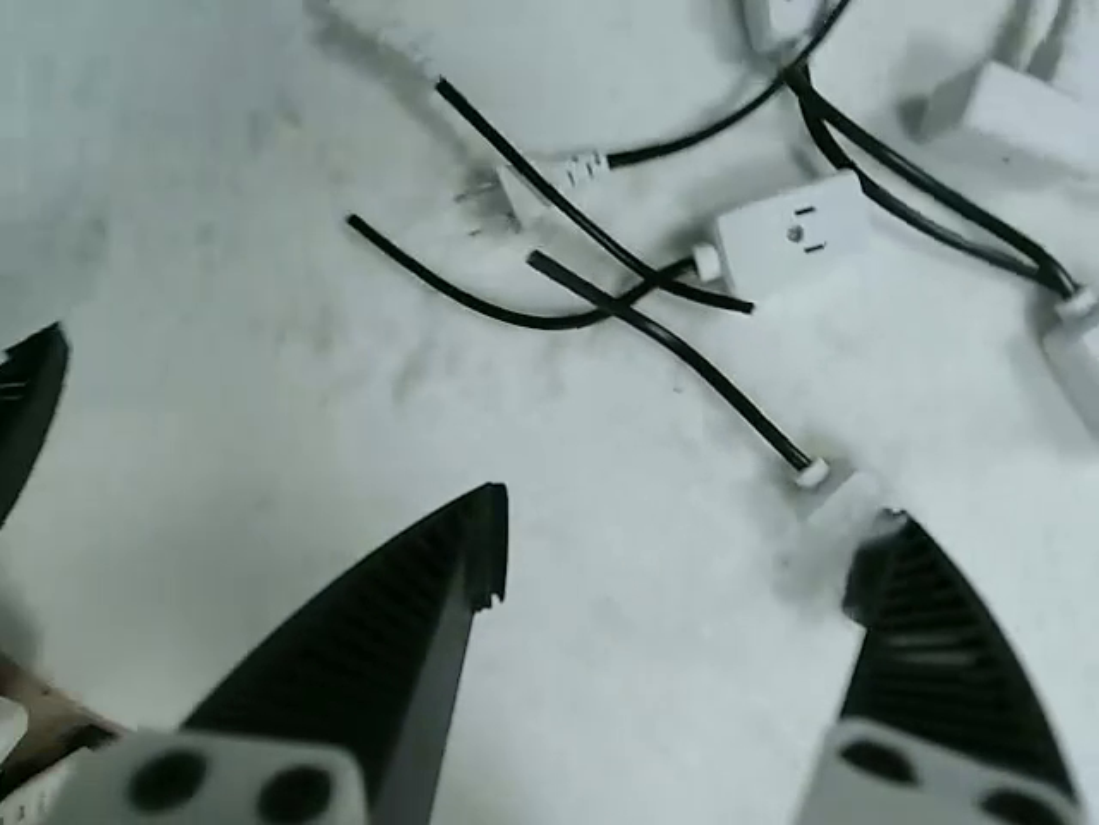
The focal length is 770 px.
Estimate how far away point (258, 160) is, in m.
0.26
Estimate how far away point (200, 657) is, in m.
0.28
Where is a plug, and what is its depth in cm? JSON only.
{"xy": [773, 244], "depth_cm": 24.6}
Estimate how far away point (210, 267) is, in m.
0.27
